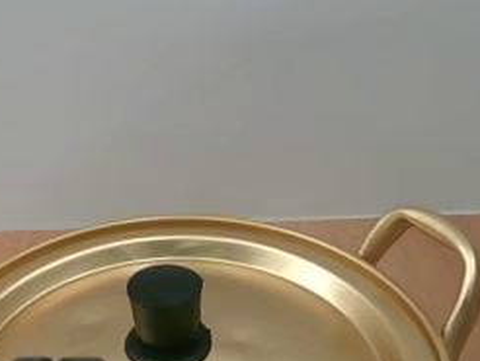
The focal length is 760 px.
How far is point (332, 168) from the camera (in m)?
0.428
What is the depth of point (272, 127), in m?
0.416
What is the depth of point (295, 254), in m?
0.286
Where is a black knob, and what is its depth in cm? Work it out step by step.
Pixel: (168, 340)
Endpoints: (133, 319), (200, 319)
Size in pixels = 200 − 133 = 67 px
Actual size ≈ 2.0 cm
Distance from the camera = focal length × actual size / size in pixels = 760 × 2.0 / 67 = 22.7 cm
